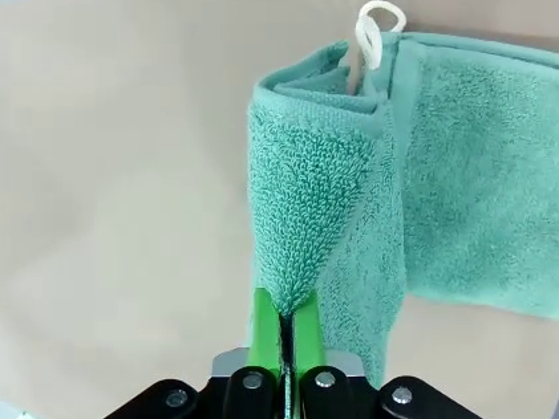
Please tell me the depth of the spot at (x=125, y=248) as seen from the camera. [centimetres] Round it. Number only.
45
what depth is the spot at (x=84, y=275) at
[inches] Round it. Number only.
19
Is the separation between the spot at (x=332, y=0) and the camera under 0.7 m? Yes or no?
yes
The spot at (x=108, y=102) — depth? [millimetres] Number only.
392
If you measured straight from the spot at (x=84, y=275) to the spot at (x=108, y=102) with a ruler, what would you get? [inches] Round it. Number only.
8
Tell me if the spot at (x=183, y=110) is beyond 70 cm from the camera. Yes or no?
no
